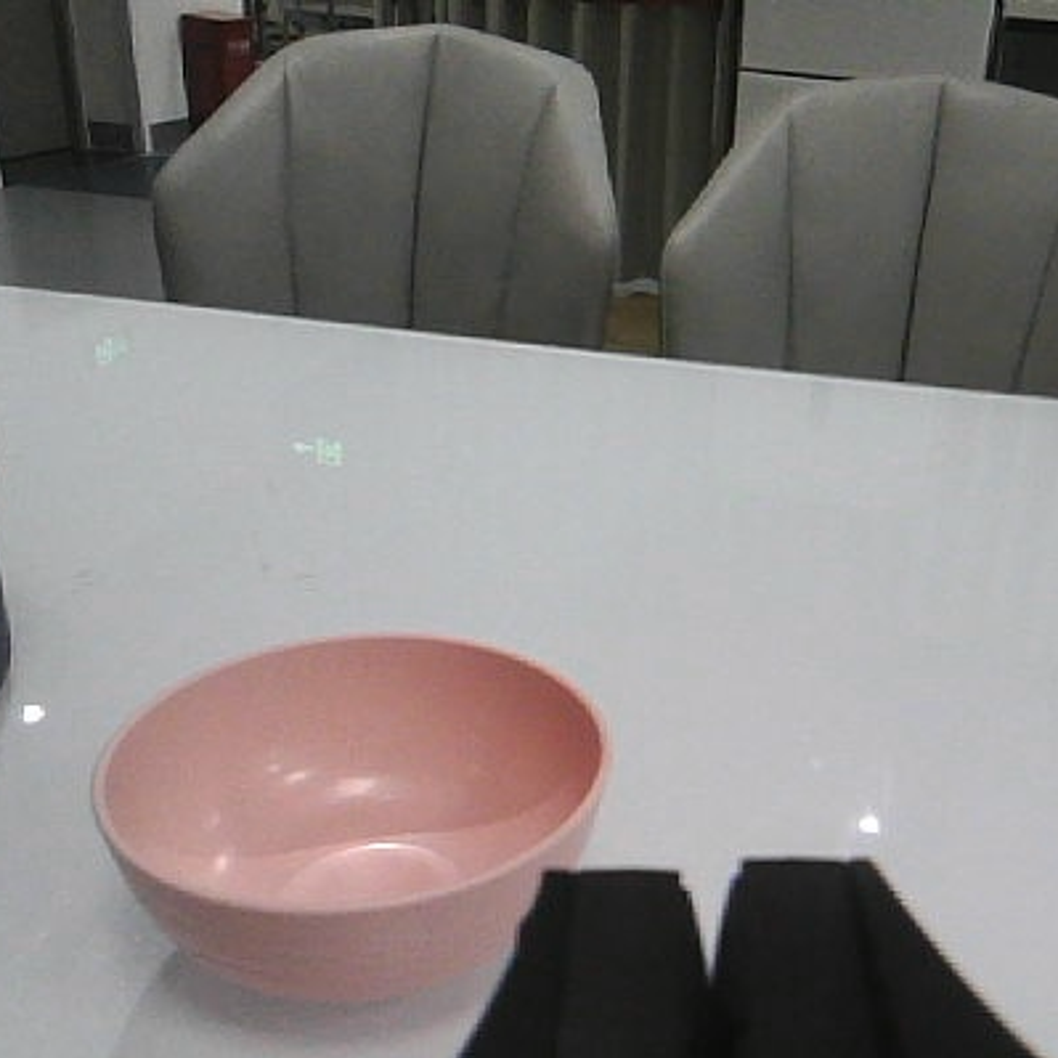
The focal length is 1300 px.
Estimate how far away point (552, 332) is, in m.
1.314
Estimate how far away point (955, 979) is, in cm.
9.4
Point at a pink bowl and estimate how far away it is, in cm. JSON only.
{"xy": [335, 815], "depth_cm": 40.4}
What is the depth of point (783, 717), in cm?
49.7
